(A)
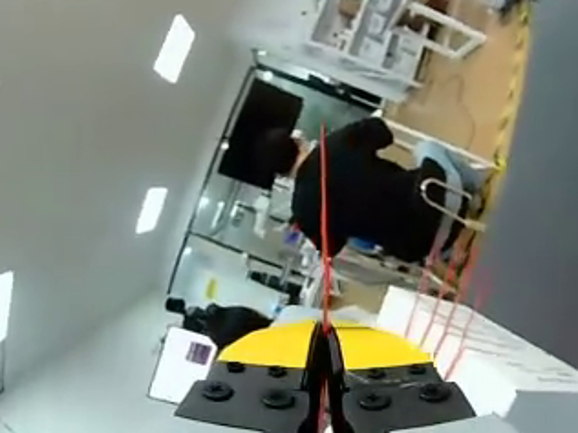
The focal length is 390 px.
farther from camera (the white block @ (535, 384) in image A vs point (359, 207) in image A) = point (359, 207) in image A
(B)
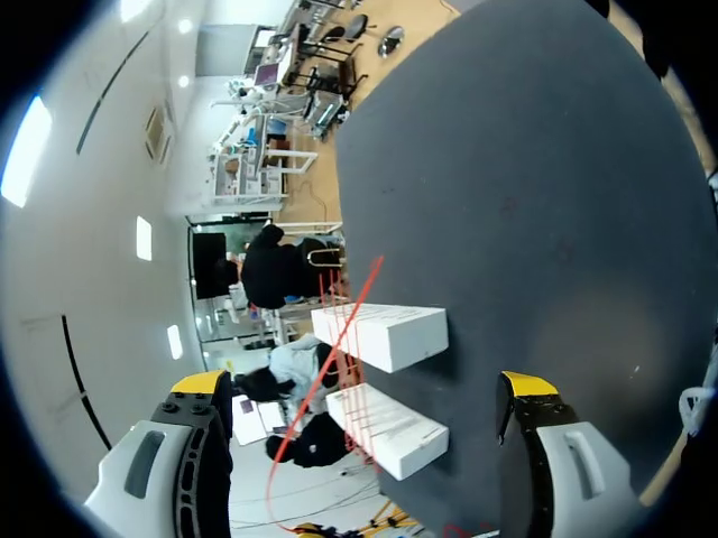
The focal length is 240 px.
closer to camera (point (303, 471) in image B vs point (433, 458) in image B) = point (433, 458) in image B
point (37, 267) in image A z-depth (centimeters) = 259
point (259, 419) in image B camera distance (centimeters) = 205
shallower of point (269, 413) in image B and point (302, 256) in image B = point (302, 256) in image B
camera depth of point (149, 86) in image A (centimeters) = 335
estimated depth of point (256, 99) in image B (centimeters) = 207
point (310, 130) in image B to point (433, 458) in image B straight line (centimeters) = 376
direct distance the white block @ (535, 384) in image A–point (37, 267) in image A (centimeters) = 324
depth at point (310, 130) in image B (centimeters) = 299
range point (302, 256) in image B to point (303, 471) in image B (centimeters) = 275
